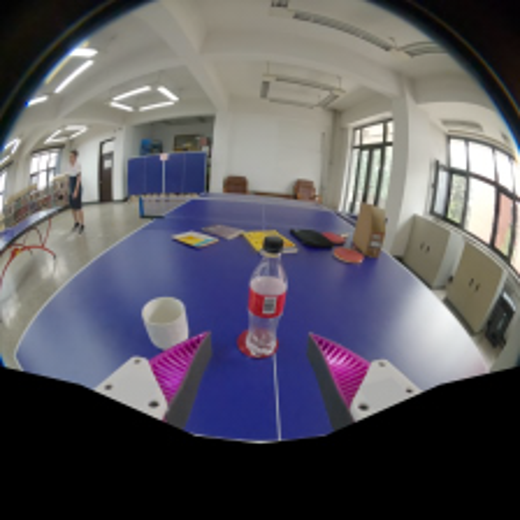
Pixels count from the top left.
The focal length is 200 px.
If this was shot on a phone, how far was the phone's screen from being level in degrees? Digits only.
65

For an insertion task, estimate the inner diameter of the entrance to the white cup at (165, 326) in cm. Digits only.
8

